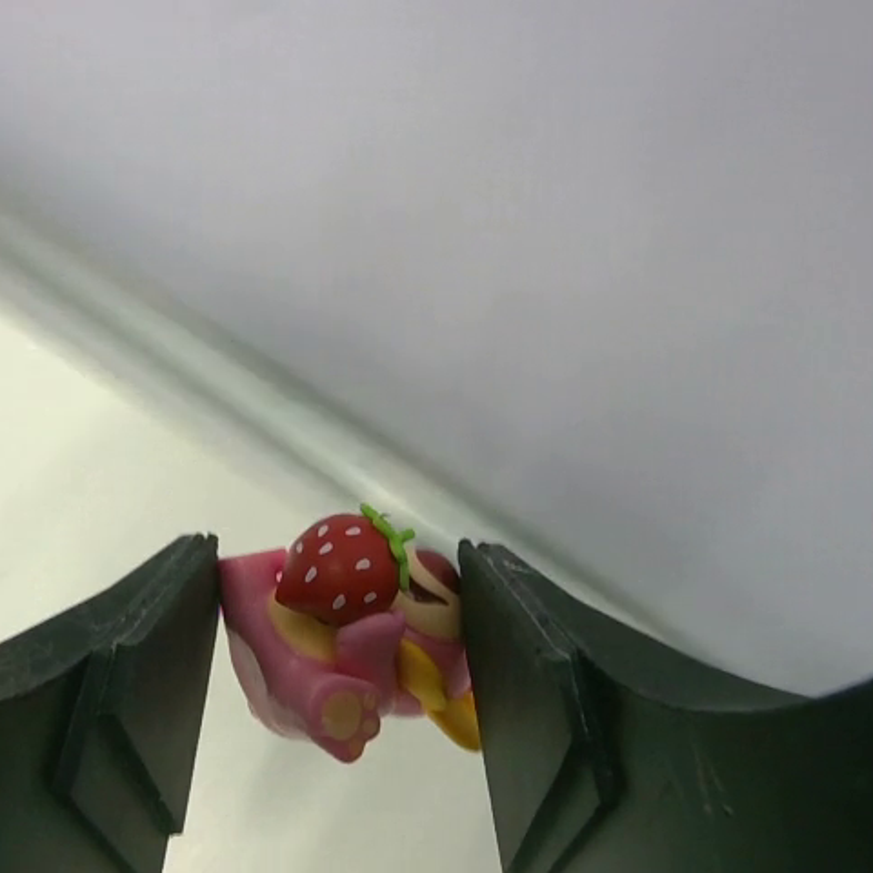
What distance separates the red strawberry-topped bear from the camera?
12.2 centimetres.
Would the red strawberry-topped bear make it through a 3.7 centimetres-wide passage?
Yes.
